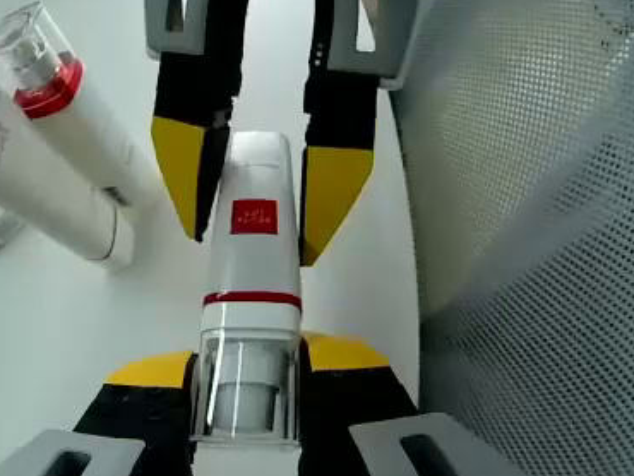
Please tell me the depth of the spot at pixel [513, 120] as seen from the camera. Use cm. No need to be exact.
19 cm.

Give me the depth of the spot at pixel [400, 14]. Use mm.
89 mm.

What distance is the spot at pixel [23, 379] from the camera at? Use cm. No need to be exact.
20 cm.

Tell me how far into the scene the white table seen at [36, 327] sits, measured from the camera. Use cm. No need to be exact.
21 cm.

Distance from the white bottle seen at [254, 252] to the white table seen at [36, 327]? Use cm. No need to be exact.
22 cm.

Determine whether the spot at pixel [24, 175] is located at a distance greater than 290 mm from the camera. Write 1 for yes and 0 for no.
0

